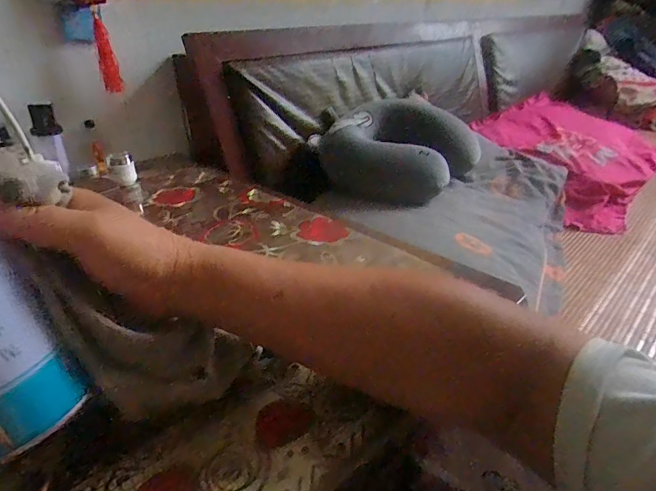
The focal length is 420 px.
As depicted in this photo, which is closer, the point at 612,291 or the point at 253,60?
the point at 612,291

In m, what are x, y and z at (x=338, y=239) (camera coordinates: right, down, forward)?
(0.012, -0.006, 0.482)

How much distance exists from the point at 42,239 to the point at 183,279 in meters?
0.07

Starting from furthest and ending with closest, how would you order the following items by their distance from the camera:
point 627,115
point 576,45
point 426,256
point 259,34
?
point 576,45 > point 627,115 > point 259,34 > point 426,256

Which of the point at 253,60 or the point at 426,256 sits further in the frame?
the point at 253,60

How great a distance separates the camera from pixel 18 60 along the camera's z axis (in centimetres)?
60.6

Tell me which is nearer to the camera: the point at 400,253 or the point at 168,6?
the point at 400,253

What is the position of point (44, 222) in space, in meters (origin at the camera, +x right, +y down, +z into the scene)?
(-0.140, -0.011, 0.207)

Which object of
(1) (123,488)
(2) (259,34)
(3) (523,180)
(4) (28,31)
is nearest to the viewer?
(1) (123,488)

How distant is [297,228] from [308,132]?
15.49 inches

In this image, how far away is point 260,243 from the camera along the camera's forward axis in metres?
0.48

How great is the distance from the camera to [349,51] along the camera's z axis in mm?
905

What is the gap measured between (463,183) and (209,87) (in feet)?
1.73

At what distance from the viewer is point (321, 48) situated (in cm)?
84.7

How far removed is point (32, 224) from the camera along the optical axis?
0.20 metres

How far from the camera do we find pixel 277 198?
1.952ft

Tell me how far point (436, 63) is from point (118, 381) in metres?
1.13

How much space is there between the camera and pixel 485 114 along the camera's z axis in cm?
128.8

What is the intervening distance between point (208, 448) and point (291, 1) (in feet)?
2.98

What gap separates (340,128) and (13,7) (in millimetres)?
526

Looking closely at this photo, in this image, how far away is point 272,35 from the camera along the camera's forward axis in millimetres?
769

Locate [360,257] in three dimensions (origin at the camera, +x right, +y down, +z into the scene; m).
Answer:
(0.035, 0.013, 0.442)

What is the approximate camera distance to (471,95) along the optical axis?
1.25 meters
